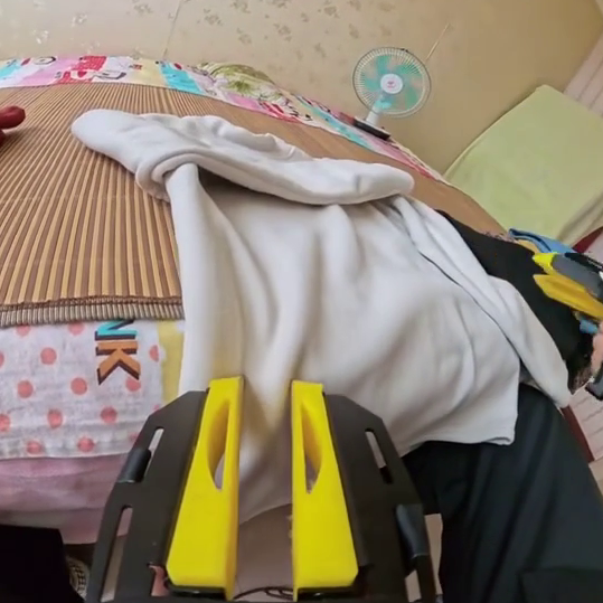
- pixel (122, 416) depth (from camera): 12.9 centimetres
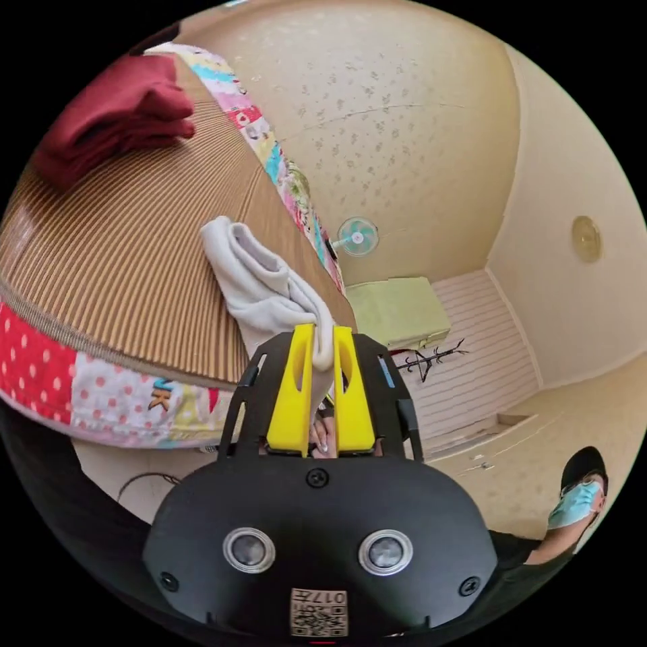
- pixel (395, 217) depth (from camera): 155.0 centimetres
